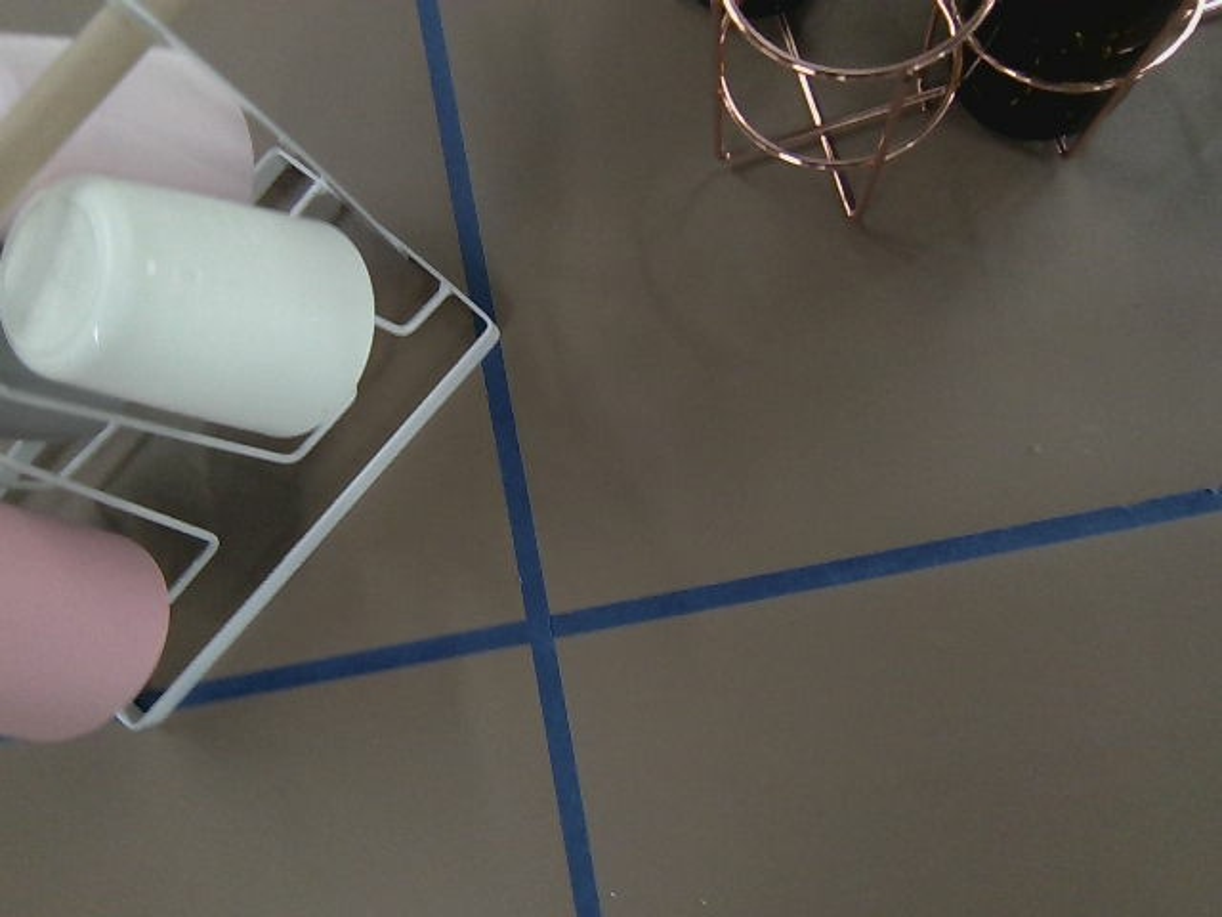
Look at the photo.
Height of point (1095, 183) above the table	0.0 cm
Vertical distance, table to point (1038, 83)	4.8 cm
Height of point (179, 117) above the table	11.3 cm
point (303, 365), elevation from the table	10.9 cm
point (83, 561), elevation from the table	9.2 cm
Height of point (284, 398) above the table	10.4 cm
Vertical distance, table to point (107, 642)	8.6 cm
